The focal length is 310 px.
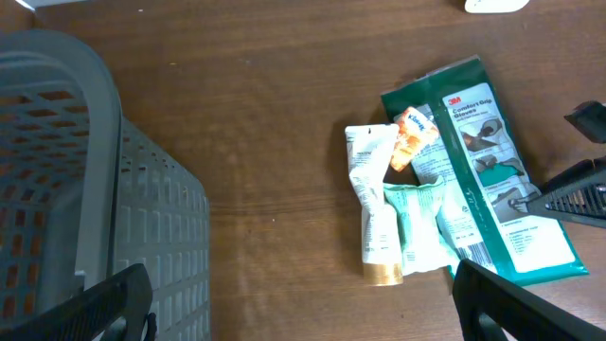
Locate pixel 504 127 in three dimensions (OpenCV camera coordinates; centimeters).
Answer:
(27.1, -5.9, 41.3)

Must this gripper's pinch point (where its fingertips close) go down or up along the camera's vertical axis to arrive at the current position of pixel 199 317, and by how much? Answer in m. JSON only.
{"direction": "down", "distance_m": 0.141}

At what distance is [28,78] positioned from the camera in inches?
8.17

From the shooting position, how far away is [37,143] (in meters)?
0.32

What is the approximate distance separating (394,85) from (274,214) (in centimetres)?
26.3

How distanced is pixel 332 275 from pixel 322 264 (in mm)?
19

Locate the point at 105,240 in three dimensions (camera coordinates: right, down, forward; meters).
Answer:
(-0.107, 0.037, 0.164)

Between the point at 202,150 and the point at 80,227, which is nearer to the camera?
the point at 80,227

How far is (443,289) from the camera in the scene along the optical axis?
1.314 feet

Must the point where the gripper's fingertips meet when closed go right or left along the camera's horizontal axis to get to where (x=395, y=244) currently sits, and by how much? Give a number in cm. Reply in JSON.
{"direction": "right", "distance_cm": 11.2}

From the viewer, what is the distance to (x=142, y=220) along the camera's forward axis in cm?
24.1

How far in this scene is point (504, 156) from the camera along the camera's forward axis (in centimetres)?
40.5

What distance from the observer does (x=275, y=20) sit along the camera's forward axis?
507 millimetres

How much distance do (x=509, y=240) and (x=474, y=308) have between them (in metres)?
0.38

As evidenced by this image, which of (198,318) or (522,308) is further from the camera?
(198,318)

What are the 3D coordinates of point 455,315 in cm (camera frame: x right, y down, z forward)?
(19.6, 18.7, 39.3)

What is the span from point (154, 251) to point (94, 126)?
0.13 metres

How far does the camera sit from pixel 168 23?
20.63 inches

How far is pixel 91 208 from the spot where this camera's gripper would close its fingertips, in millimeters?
134

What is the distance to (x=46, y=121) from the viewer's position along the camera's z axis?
0.891 ft

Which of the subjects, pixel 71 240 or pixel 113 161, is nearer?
pixel 113 161

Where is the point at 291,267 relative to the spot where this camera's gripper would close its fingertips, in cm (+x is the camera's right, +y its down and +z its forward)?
(-1.7, 9.9, 32.7)

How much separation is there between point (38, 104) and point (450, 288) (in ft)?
1.57

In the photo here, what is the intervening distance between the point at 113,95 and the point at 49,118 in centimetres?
14.3

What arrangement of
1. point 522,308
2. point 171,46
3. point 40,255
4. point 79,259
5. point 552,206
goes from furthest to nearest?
1. point 171,46
2. point 40,255
3. point 552,206
4. point 79,259
5. point 522,308

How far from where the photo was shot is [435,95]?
0.44 metres

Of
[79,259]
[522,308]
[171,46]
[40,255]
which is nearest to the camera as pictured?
[522,308]
